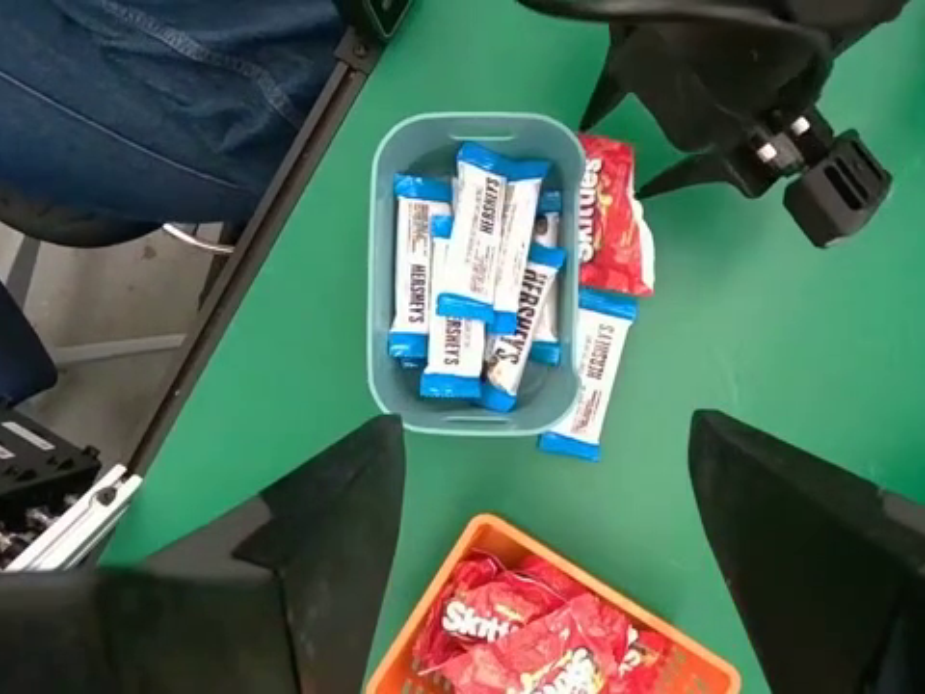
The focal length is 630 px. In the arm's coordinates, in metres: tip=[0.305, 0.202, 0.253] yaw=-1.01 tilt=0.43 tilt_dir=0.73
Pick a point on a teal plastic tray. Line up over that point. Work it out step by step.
Teal plastic tray: pixel (384, 290)
Spot straight below the gripper: (535, 410)
Gap right in the picture ≈ -0.077 m
Gap up in the picture ≈ 0.061 m
Picture right, in the arm's axes = (cos(yaw), sin(yaw)) = (cos(-1.01), sin(-1.01)) = (0.532, -0.847)
Picture up, in the arm's axes = (-sin(yaw), cos(yaw)) = (0.847, 0.532)
Move = gap right × picture right + gap up × picture up = -0.077 × (0.532, -0.847) + 0.061 × (0.847, 0.532) = (0.011, 0.098) m
New position = tip + move = (0.305, 0.202) + (0.011, 0.098) = (0.316, 0.300) m
Length of the move = √(0.011² + 0.098²) = 0.099 m
Lined up already (within 0.02 m)? 0.099 ≥ 0.02, so no
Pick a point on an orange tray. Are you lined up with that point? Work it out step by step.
Orange tray: pixel (525, 627)
Spot straight below the gripper: (535, 410)
Gap right in the picture ≈ -0.005 m
Gap up in the picture ≈ -0.110 m
Picture right, in the arm's axes = (cos(yaw), sin(yaw)) = (cos(-1.01), sin(-1.01)) = (0.532, -0.847)
Picture up, in the arm's axes = (-sin(yaw), cos(yaw)) = (0.847, 0.532)
Move = gap right × picture right + gap up × picture up = -0.005 × (0.532, -0.847) + (-0.110) × (0.847, 0.532) = (-0.096, -0.054) m
New position = tip + move = (0.305, 0.202) + (-0.096, -0.054) = (0.209, 0.148) m
Length of the move = √((-0.096)² + (-0.054)²) = 0.110 m
Lined up (within 0.02 m)? 0.110 ≥ 0.02, so no
